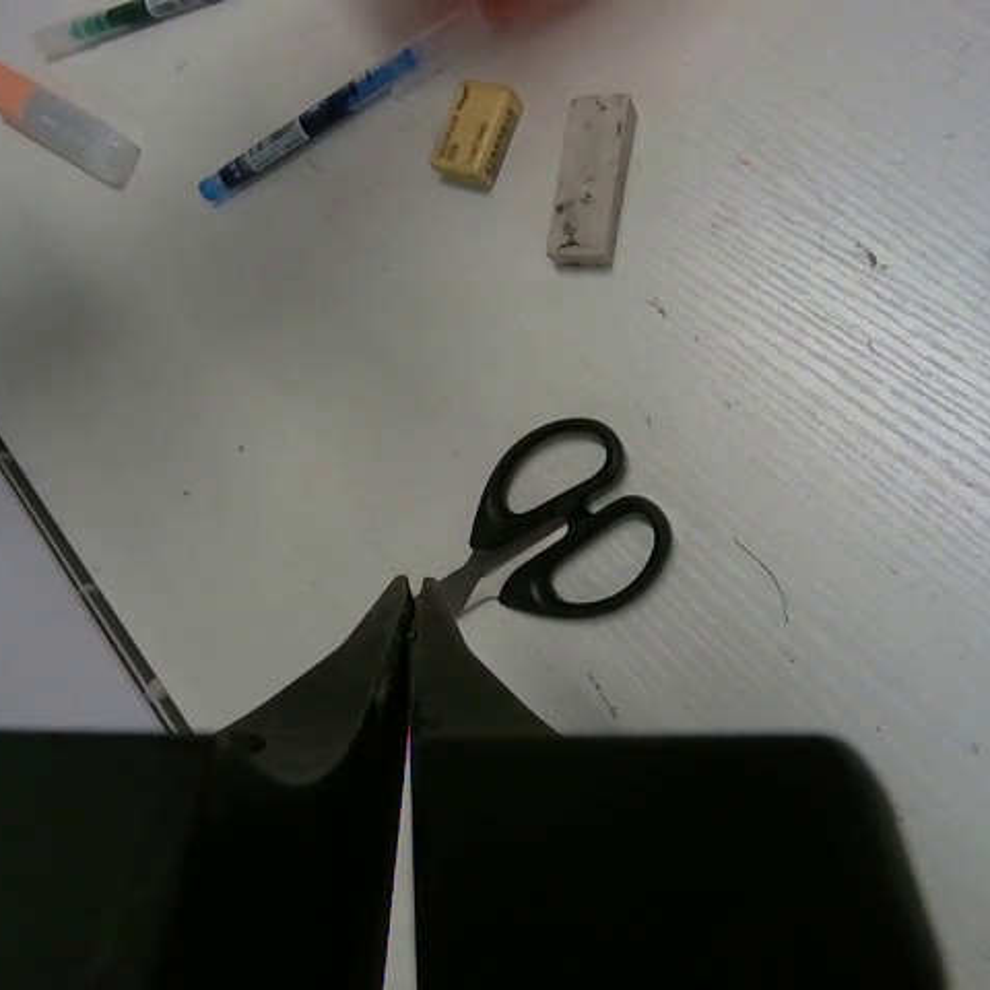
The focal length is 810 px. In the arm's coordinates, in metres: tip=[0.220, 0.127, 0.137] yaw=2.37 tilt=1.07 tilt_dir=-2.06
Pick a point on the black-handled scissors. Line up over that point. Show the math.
Black-handled scissors: at (504, 535)
Where the gripper would land: (603, 601)
Offset right in the picture ≈ -0.033 m
Offset up in the picture ≈ 0.022 m
Picture right, in the arm's axes = (cos(yaw), sin(yaw)) = (cos(2.37), sin(2.37)) = (-0.717, 0.697)
Picture up, in the arm's axes = (-sin(yaw), cos(yaw)) = (-0.697, -0.717)
Move = offset right × picture right + offset up × picture up = -0.033 × (-0.717, 0.697) + 0.022 × (-0.697, -0.717) = (0.008, -0.039) m
New position = tip + move = (0.220, 0.127) + (0.008, -0.039) = (0.228, 0.088) m
Length of the move = √(0.008² + (-0.039)²) = 0.040 m
Lined up before moving (within 0.02 m)? 0.040 ≥ 0.02, so no
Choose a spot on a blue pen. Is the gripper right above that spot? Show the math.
Blue pen: at (353, 97)
Where the gripper would land: (603, 601)
Offset right in the picture ≈ -0.097 m
Offset up in the picture ≈ 0.197 m
Picture right, in the arm's axes = (cos(yaw), sin(yaw)) = (cos(2.37), sin(2.37)) = (-0.717, 0.697)
Picture up, in the arm's axes = (-sin(yaw), cos(yaw)) = (-0.697, -0.717)
Move = offset right × picture right + offset up × picture up = -0.097 × (-0.717, 0.697) + 0.197 × (-0.697, -0.717) = (-0.068, -0.209) m
New position = tip + move = (0.220, 0.127) + (-0.068, -0.209) = (0.152, -0.082) m
Length of the move = √((-0.068)² + (-0.209)²) = 0.220 m
Lined up (within 0.02 m)? 0.220 ≥ 0.02, so no
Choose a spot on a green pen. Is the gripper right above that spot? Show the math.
Green pen: at (83, 31)
Where the gripper would land: (603, 601)
Offset right in the picture ≈ -0.260 m
Offset up in the picture ≈ 0.280 m
Picture right, in the arm's axes = (cos(yaw), sin(yaw)) = (cos(2.37), sin(2.37)) = (-0.717, 0.697)
Picture up, in the arm's axes = (-sin(yaw), cos(yaw)) = (-0.697, -0.717)
Move = offset right × picture right + offset up × picture up = -0.260 × (-0.717, 0.697) + 0.280 × (-0.697, -0.717) = (-0.009, -0.382) m
New position = tip + move = (0.220, 0.127) + (-0.009, -0.382) = (0.211, -0.255) m
Length of the move = √((-0.009)² + (-0.382)²) = 0.382 m
Lined up (within 0.02 m)? 0.382 ≥ 0.02, so no
